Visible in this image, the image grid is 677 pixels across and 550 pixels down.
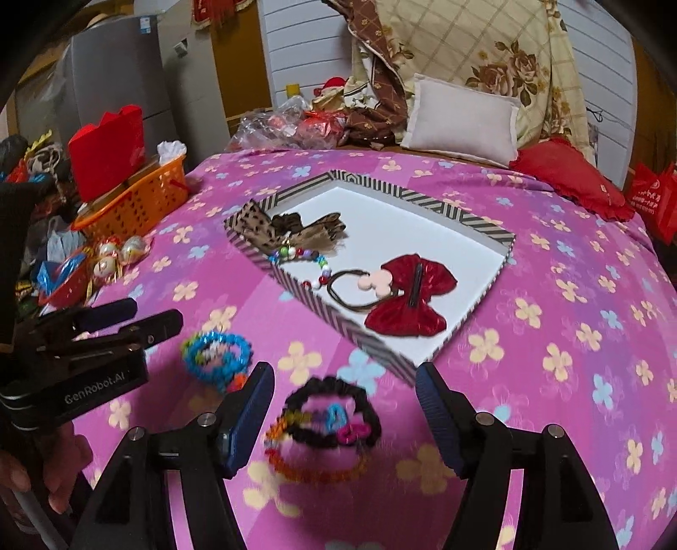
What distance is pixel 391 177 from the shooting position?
0.476 m

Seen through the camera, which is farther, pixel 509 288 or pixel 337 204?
pixel 337 204

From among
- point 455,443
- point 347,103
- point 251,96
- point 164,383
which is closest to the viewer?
point 455,443

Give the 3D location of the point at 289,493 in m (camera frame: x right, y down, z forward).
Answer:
(-0.035, 0.133, 0.142)

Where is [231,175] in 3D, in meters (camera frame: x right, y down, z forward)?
(-0.294, -0.339, 0.603)

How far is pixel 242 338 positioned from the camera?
23.2 centimetres

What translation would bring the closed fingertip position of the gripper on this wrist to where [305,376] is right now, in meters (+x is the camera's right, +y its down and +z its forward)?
(-0.030, 0.025, 0.078)

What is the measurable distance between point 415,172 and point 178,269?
1.575 feet

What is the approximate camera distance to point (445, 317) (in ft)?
0.765

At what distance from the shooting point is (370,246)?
31.6 cm

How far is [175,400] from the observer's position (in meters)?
0.194

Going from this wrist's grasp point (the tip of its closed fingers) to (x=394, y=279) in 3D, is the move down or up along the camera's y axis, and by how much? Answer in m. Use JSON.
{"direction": "up", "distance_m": 0.059}

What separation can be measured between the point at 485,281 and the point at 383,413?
18.6 centimetres

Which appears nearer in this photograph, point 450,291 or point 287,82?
point 450,291

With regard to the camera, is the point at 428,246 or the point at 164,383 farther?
the point at 428,246

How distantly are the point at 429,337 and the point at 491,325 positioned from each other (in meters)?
0.068

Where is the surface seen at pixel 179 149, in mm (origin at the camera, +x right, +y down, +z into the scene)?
(-389, -366, 463)

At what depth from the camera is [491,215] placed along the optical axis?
0.364m

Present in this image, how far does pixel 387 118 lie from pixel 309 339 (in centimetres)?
83.7

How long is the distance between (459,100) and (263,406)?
3.429ft

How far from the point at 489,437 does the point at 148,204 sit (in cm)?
66.2

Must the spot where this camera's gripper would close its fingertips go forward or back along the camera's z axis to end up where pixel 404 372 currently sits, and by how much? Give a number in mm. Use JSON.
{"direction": "forward", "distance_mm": 51}

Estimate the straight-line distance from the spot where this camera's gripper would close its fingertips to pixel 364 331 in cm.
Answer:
6.3

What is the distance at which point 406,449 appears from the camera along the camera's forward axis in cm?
15.8

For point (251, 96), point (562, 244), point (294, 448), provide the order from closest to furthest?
point (294, 448) < point (562, 244) < point (251, 96)

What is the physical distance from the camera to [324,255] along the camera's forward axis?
31.2 cm

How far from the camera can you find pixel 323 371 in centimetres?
21.0
